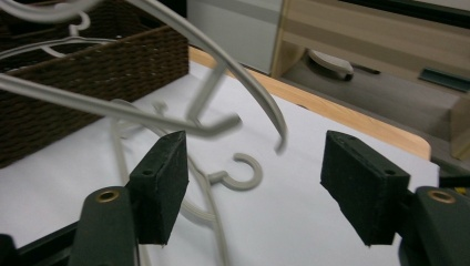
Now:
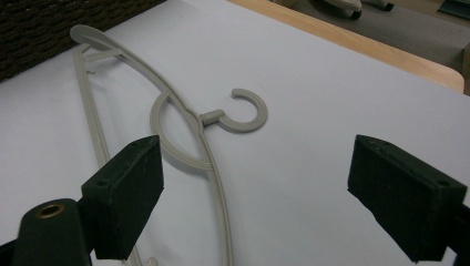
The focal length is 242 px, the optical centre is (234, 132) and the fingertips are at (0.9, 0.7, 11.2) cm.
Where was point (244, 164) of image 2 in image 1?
[242, 217]
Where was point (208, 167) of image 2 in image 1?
[213, 219]
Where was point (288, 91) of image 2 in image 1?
[280, 155]
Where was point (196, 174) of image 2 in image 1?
[203, 224]
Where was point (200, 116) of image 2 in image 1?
[207, 176]
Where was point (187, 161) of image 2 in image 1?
[197, 213]
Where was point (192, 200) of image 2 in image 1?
[199, 246]
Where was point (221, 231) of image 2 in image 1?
out of view
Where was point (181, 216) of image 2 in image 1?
[190, 260]
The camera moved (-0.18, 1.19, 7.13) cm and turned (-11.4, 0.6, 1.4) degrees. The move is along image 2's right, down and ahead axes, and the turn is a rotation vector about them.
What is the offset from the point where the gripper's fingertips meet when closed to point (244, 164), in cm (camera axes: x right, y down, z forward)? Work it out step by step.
Match in image 1: (242, 217)
Lens distortion: small
With the camera's turn undone = (242, 217) rotated by (11.4, -0.6, -1.4) degrees = (241, 166)
Parallax in x = 241 - 244 = -3 px, too small to triangulate
Estimated depth: about 24.5 cm
Right of the camera = (x - centre x) * depth / focal length = (244 - 234) * 24.5 / 242 = 1.0 cm
Down from the camera = (y - centre y) * depth / focal length = (164 - 132) * 24.5 / 242 = 3.2 cm
From the fingertips = (right, down, depth) - fingertips = (1.0, 3.2, 24.5) - (0.9, 0.7, 11.2) = (0.1, 2.5, 13.3) cm
If I closed now, would that point be between the fingertips? no
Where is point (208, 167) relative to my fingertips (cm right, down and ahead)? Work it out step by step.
Match in image 1: (213, 219)
Lens distortion: small
With the camera's turn undone = (213, 219) rotated by (11.4, -0.6, -1.4) degrees = (213, 168)
Parallax in x = 213 - 208 = 5 px, too small to triangulate
Estimated depth: about 23.4 cm
Right of the camera = (x - centre x) * depth / focal length = (208 - 234) * 23.4 / 242 = -2.5 cm
Down from the camera = (y - centre y) * depth / focal length = (167 - 132) * 23.4 / 242 = 3.4 cm
From the fingertips = (right, down, depth) - fingertips = (-2.5, 3.4, 23.4) - (0.9, 0.7, 11.2) = (-3.4, 2.7, 12.2) cm
If I closed now, would that point be between the fingertips? no
